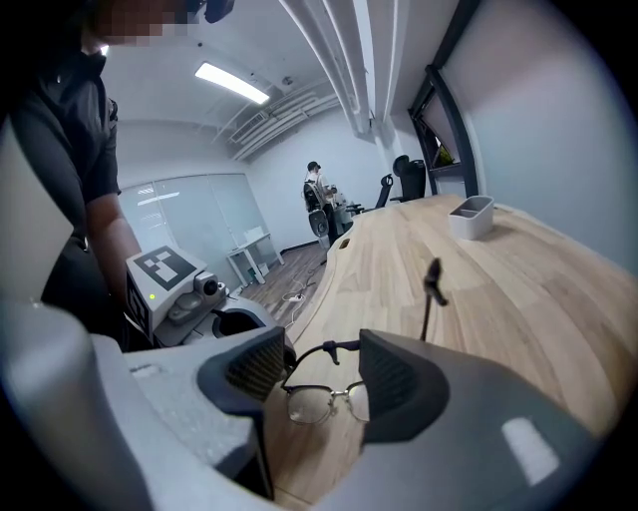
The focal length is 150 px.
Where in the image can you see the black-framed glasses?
[310, 401]

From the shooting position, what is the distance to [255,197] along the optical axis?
3.824 metres

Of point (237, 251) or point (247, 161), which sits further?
point (247, 161)

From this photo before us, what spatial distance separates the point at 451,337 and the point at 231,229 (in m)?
3.512

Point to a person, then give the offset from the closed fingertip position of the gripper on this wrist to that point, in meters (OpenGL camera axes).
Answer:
(316, 195), offset (-0.059, 1.006, -2.233)

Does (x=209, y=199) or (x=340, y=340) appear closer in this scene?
(x=340, y=340)

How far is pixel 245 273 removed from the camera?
2875mm

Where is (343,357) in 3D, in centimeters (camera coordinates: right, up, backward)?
(3.2, -14.7, -18.5)

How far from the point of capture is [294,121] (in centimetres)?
260.4

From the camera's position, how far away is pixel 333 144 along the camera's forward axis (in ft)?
9.492

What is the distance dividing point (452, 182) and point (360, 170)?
2035 mm

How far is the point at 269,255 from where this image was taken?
3628mm

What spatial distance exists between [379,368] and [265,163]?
437.3 centimetres

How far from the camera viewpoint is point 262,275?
2954 millimetres

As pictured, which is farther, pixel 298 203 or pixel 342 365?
pixel 298 203

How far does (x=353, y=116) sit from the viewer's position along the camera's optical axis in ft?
6.047

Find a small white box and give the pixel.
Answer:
[471, 215]

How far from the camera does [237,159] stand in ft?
10.443

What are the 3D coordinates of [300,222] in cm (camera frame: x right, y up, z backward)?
(-51.8, 82.2, -381.2)

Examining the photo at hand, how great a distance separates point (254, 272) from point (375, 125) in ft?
12.026
